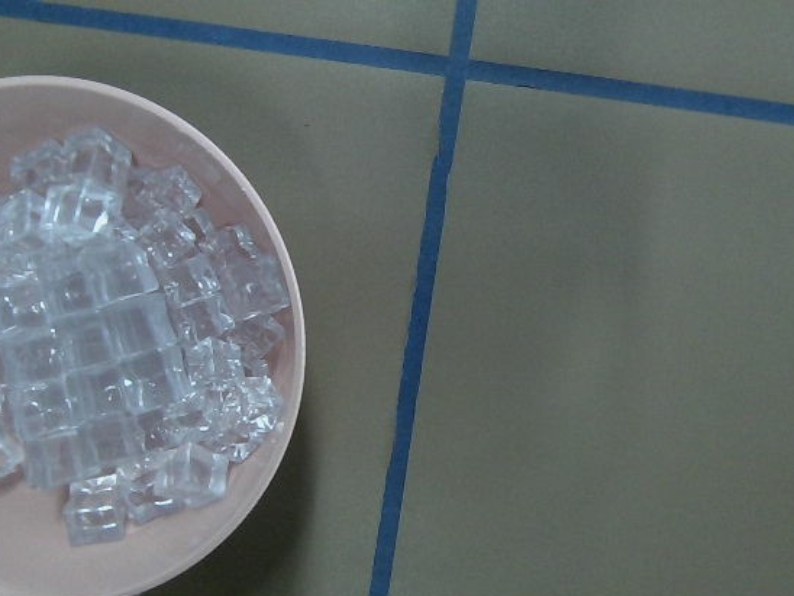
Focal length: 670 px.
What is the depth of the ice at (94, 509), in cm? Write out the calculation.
True size ≈ 2.8 cm
Endpoints: (90, 479), (100, 541)
Size in the image = √((100 - 90)² + (541 - 479)²) = 63 px
Depth = focal length × true size / size in the image = 670 × 2.8 / 63 = 29.8 cm
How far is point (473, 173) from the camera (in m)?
0.342
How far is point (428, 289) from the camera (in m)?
0.344
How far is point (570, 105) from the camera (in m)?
0.339
